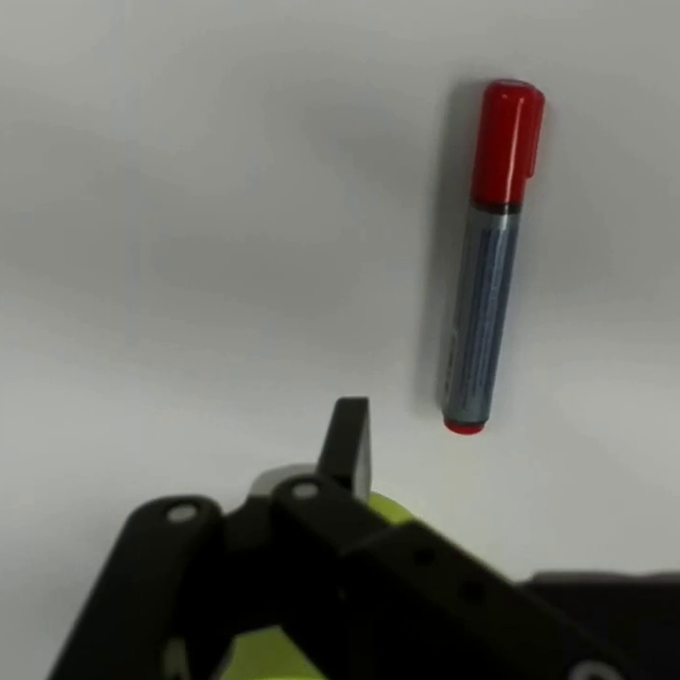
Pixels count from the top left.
depth reading for the marker near (513,100) - 8.4 inches.
the marker near (513,100) - width - 0.7 inches.
length estimate for the marker near (513,100) - 5.1 inches.
